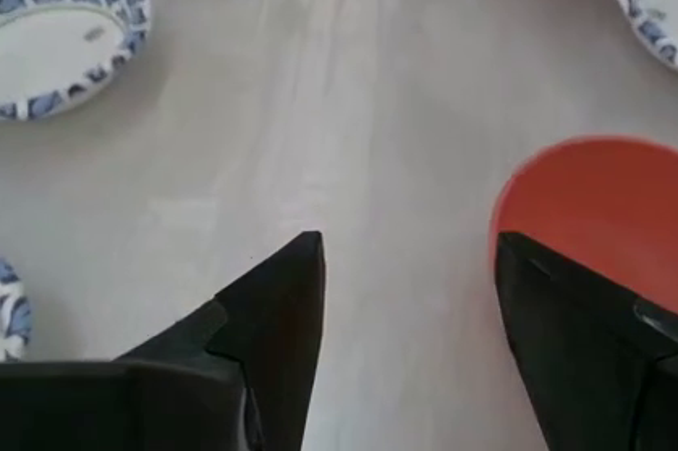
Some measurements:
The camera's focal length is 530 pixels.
how far sideways is the orange bowl seen at x=612, y=199 from the tool tip
Right: 0.141 m
Camera distance of the orange bowl seen at x=612, y=199?
Roughly 0.316 m
